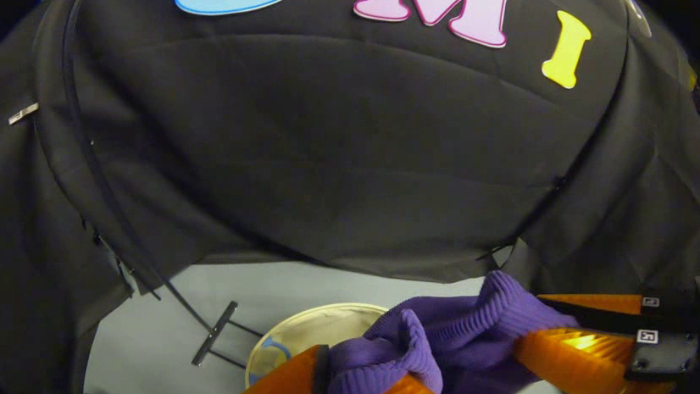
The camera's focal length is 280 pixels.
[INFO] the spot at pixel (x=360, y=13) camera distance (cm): 40
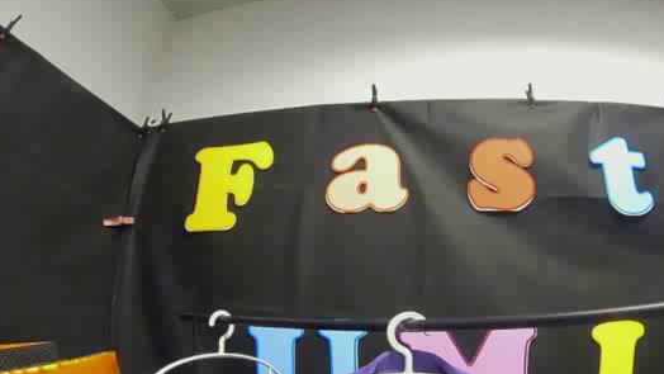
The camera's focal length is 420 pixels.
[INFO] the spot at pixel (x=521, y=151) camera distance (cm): 103
